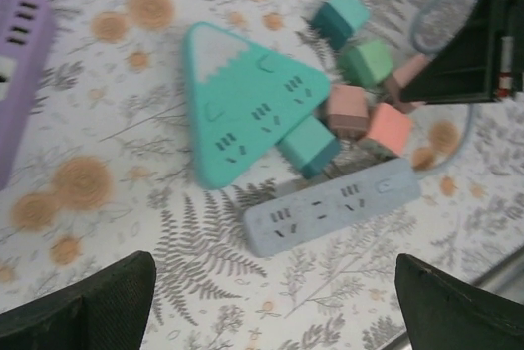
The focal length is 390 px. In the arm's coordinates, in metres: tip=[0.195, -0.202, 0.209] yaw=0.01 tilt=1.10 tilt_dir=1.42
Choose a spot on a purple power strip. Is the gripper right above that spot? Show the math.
Purple power strip: at (11, 13)
Spot straight below the gripper: (207, 277)
Gap right in the picture ≈ -0.160 m
Gap up in the picture ≈ 0.195 m
Picture right, in the arm's axes = (cos(yaw), sin(yaw)) = (cos(0.01), sin(0.01)) = (1.000, 0.010)
Picture up, in the arm's axes = (-sin(yaw), cos(yaw)) = (-0.010, 1.000)
Move = gap right · picture right + gap up · picture up = -0.160 · (1.000, 0.010) + 0.195 · (-0.010, 1.000) = (-0.162, 0.193) m
New position = tip + move = (0.195, -0.202) + (-0.162, 0.193) = (0.033, -0.009) m
Length of the move = √((-0.162)² + 0.193²) = 0.252 m
Lined up (within 0.02 m)? 0.252 ≥ 0.02, so no
